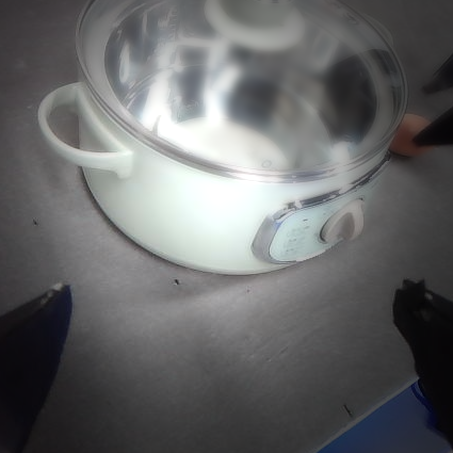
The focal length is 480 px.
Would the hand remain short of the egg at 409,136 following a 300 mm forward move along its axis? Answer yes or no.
Yes.
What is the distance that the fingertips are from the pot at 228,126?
I estimate 361 mm.
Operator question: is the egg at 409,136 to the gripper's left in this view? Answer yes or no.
No.
